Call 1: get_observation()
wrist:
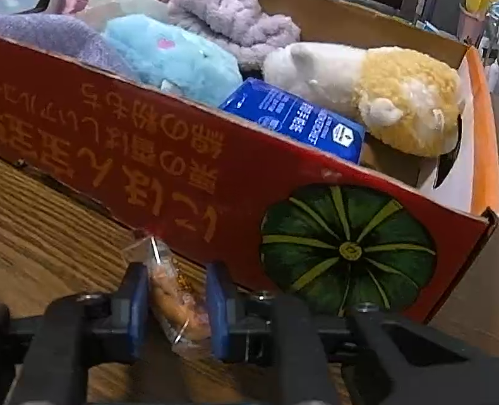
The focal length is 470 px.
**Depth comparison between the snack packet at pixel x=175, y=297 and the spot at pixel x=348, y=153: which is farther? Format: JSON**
{"value": "spot at pixel x=348, y=153"}

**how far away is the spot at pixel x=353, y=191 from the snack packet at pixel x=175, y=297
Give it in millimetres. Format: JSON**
{"value_mm": 64}

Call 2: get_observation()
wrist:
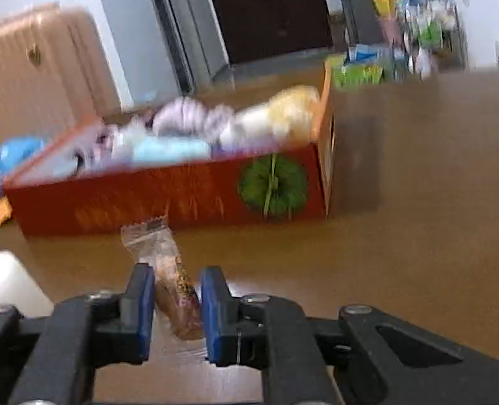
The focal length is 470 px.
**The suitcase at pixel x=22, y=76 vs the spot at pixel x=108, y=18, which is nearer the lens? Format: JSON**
{"value": "suitcase at pixel x=22, y=76"}

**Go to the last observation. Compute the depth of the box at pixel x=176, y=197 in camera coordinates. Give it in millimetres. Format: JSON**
{"value_mm": 392}

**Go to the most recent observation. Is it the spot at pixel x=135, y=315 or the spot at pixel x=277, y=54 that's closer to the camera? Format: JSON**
{"value": "spot at pixel x=135, y=315"}

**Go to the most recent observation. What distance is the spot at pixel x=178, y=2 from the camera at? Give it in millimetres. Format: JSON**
{"value_mm": 3938}

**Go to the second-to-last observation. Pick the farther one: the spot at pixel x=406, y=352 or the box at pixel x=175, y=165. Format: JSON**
{"value": "box at pixel x=175, y=165"}

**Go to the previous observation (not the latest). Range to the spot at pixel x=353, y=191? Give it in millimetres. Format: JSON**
{"value_mm": 136}

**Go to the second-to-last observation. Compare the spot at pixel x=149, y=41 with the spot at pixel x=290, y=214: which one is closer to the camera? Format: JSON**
{"value": "spot at pixel x=290, y=214"}

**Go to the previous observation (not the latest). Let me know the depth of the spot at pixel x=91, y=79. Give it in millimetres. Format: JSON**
{"value_mm": 152}

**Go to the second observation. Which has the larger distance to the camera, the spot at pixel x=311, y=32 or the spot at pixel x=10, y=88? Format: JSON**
{"value": "spot at pixel x=311, y=32"}

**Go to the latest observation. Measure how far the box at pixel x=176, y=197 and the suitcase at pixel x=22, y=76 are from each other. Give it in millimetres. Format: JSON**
{"value_mm": 434}

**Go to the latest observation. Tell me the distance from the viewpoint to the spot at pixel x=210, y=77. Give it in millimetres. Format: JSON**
{"value_mm": 4491}

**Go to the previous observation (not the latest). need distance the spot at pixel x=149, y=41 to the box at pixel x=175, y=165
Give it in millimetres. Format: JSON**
{"value_mm": 110}

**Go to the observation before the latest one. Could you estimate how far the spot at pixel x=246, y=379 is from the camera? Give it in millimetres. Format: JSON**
{"value_mm": 150}

